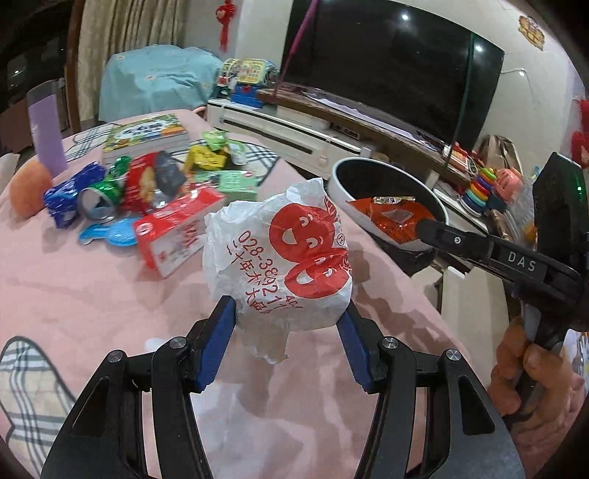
1. Tell me how far into the scene the red-white carton seen at (177, 236) sits, measured from the camera.
I'd estimate 17.1 centimeters.
2. Is the bin seen at (341, 188) or the wrapper seen at (394, 217) the nearer one?
Going with the wrapper.
3. The TV stand seen at (295, 129) — depth?
Approximately 113.1 centimeters.
4. Can you tell if point (185, 137) is closer to the camera than point (469, 255)? Write 1 for yes and 0 for no.
0
5. How far into the scene is the crumpled white paper bag seen at (280, 258), counting from the camera?
Depth: 10.5 centimeters.
6. Work out how far point (133, 274) is from the camera's viewpoint.
Point (133, 274) sits about 17.3 centimeters away.
7. I'm trying to tell which is farther from the camera, point (280, 113) or point (124, 213).
point (280, 113)
